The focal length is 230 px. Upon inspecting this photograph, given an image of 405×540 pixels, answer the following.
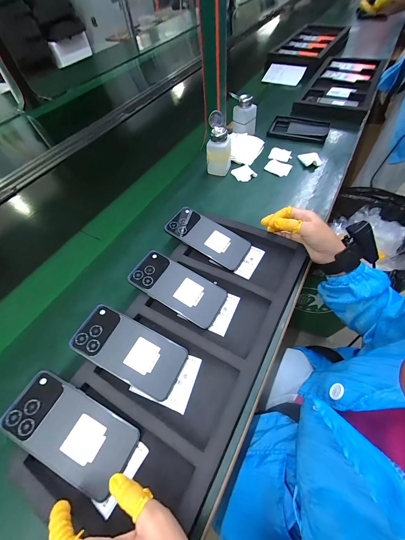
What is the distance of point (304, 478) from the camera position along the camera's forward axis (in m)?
0.244

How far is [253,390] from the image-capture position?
0.315 meters

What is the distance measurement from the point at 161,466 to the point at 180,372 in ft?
0.346

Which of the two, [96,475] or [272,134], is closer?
[96,475]

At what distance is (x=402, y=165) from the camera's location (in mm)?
741

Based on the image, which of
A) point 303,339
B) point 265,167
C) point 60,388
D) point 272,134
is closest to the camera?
point 60,388

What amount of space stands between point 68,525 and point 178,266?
0.320 meters

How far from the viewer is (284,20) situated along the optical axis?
4.806ft

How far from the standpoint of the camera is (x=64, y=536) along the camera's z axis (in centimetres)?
20.1

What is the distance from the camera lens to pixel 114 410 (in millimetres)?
293

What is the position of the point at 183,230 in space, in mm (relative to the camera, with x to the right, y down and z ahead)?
(-37, -76, 434)

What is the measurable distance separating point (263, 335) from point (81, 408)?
264mm

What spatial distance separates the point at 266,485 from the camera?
1.128ft

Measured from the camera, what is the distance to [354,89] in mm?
727

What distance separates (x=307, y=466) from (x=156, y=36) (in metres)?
2.635

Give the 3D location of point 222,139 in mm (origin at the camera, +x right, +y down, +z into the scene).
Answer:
(48, -307, 531)

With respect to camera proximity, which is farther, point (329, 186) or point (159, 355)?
point (329, 186)

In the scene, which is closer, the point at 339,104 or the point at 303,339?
the point at 339,104

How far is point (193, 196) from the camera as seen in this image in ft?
1.837

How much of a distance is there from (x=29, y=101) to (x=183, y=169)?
2.766 feet

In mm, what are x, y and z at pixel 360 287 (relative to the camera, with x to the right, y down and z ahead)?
(249, 28, 355)

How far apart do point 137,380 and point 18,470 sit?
162 millimetres

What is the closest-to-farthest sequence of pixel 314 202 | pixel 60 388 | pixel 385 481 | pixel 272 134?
pixel 385 481, pixel 60 388, pixel 314 202, pixel 272 134
